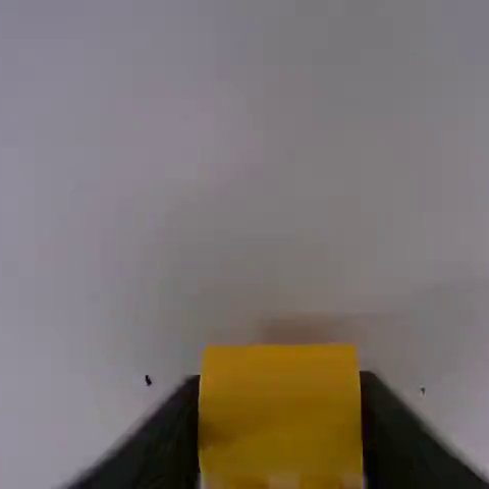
Are my fingertips within 5 centimeters of the small yellow block located at (279, 419)? Yes.
